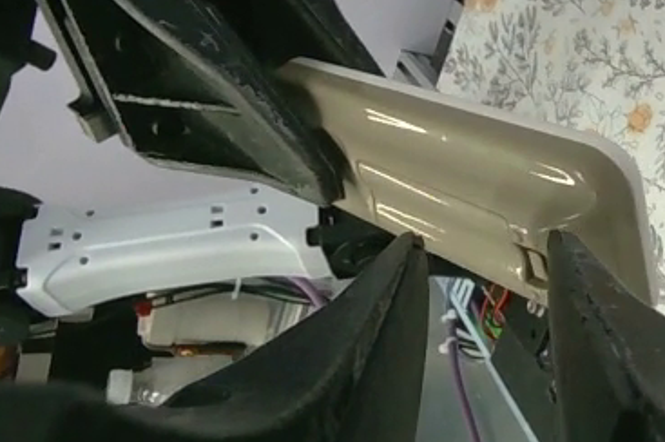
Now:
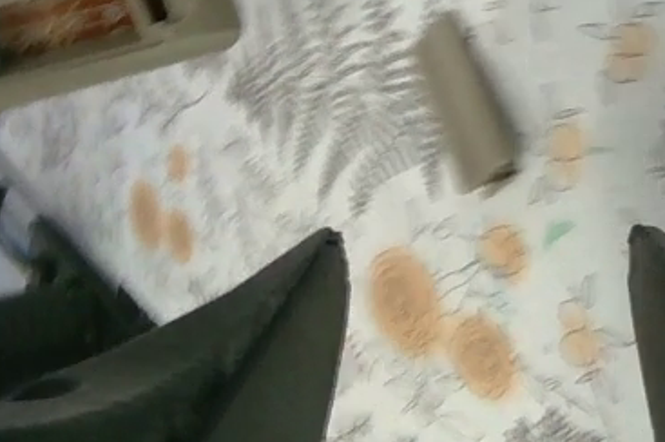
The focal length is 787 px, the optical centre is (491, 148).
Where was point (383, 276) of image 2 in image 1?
out of view
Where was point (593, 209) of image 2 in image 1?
out of view
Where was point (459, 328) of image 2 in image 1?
out of view
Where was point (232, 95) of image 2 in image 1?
out of view
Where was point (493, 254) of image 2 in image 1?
out of view
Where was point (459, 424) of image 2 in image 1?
out of view
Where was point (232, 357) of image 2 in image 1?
on the gripper
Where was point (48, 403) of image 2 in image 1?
on the gripper
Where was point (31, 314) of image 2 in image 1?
hidden
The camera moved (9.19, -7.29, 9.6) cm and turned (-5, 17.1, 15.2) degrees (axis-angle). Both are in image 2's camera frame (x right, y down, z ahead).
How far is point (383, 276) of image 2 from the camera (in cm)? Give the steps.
Match in image 1: out of view, so can't triangulate
Estimated depth ≈ 29.2 cm
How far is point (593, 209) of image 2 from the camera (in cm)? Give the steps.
Match in image 1: out of view, so can't triangulate
Estimated depth ≈ 22.3 cm
